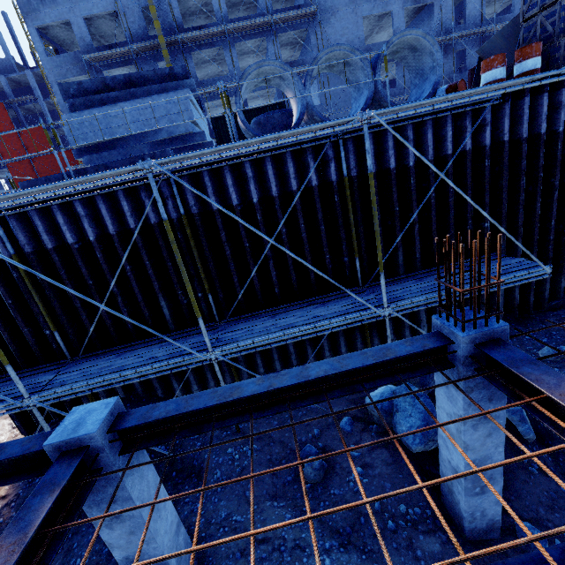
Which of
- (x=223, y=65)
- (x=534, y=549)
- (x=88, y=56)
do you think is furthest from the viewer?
(x=223, y=65)

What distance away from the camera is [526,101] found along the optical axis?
22.7ft

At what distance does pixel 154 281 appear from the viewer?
721cm

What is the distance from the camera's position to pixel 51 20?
2364 cm

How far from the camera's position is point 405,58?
7684mm

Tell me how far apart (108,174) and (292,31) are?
29.8m

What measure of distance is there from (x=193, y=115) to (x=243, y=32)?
916 inches

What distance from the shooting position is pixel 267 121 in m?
9.28

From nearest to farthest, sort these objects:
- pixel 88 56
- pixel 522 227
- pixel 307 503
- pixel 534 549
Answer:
pixel 307 503
pixel 534 549
pixel 522 227
pixel 88 56

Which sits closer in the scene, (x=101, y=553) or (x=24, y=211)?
(x=101, y=553)

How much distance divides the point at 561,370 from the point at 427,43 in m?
8.61

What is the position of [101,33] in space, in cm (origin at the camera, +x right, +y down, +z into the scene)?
(-1740, -2392, 2709)

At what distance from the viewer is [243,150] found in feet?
16.6

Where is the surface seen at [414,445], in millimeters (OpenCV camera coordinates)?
(2482, 3063, 5312)

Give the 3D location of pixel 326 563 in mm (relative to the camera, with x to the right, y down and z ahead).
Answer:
(683, 4397, 4418)

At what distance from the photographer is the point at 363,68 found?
6887 millimetres

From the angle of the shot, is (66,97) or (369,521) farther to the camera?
(66,97)

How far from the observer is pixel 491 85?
518 cm

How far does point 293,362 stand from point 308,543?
13.6 feet

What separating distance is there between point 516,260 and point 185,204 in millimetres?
8423

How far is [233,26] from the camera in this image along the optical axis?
2367 centimetres

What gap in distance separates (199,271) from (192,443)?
14.0ft

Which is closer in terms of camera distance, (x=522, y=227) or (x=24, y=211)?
(x=24, y=211)
